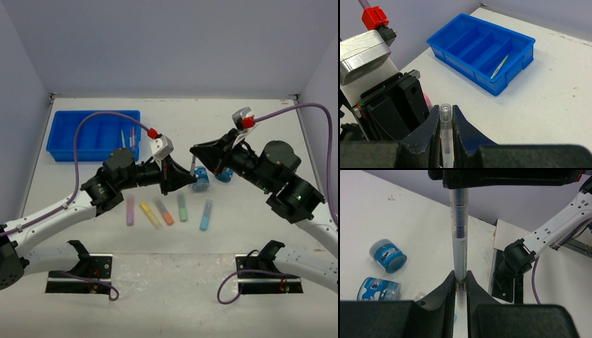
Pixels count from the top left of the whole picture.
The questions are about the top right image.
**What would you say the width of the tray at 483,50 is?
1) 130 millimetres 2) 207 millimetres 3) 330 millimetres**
2) 207 millimetres

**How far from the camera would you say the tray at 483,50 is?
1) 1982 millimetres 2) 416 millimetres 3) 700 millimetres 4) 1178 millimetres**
3) 700 millimetres

